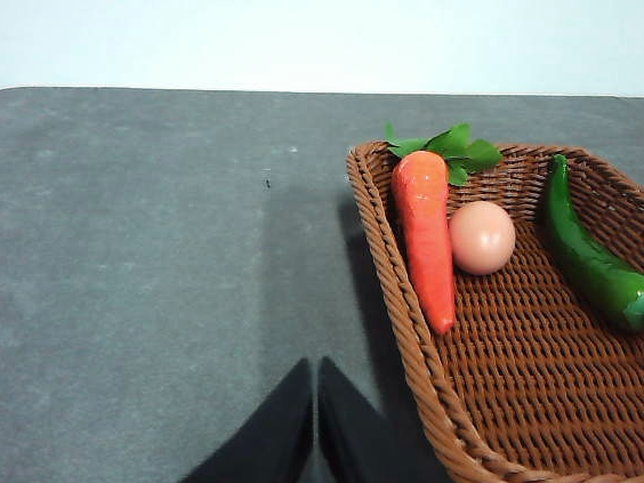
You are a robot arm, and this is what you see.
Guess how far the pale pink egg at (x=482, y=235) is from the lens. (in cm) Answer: roughly 32.8 cm
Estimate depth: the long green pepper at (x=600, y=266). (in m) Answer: roughly 0.314 m
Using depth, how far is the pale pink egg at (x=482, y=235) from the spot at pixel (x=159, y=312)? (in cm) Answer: roughly 20.6 cm
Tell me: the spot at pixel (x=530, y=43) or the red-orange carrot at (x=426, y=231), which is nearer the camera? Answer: the red-orange carrot at (x=426, y=231)
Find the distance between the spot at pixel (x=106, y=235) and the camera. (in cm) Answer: roughly 38.5 cm
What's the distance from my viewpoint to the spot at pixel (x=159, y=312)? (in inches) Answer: roughly 12.5 in
